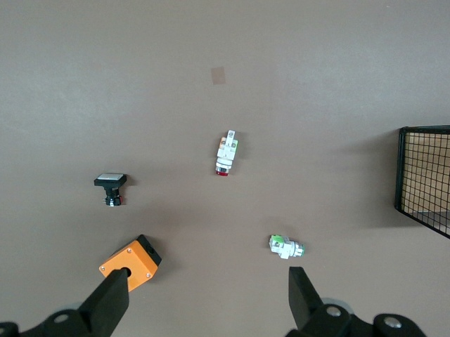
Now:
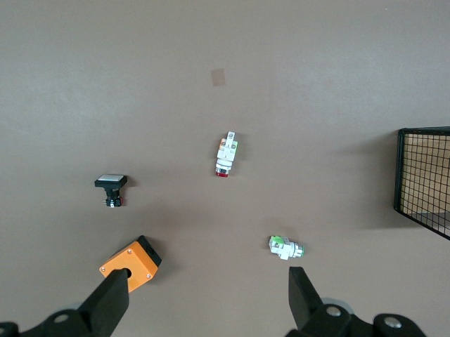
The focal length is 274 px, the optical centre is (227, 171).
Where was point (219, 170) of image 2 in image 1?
[219, 169]
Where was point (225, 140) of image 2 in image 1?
[225, 138]
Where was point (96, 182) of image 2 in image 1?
[96, 181]
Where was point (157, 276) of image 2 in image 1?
[157, 276]
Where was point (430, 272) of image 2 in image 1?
[431, 271]
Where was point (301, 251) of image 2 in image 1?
[301, 250]
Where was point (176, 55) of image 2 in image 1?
[176, 53]
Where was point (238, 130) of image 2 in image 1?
[238, 128]
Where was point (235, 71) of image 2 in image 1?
[236, 69]
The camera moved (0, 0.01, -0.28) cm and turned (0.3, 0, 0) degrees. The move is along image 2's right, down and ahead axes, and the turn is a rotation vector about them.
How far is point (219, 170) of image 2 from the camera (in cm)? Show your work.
Same point in image 1: (219, 169)
Lens distortion: small
With the camera's turn undone = (219, 169) rotated by (-0.3, 0, 0) degrees = (219, 170)
Parallax in x = 219 - 219 = 0 px, too small to triangulate
Depth ≈ 49.2 cm
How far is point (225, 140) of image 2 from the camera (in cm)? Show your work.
Same point in image 1: (225, 138)
Lens distortion: small
With the camera's turn undone = (225, 138) rotated by (-0.3, 0, 0) degrees = (225, 139)
Parallax in y = 139 - 140 = -1 px, too small to triangulate
Depth ≈ 48.7 cm
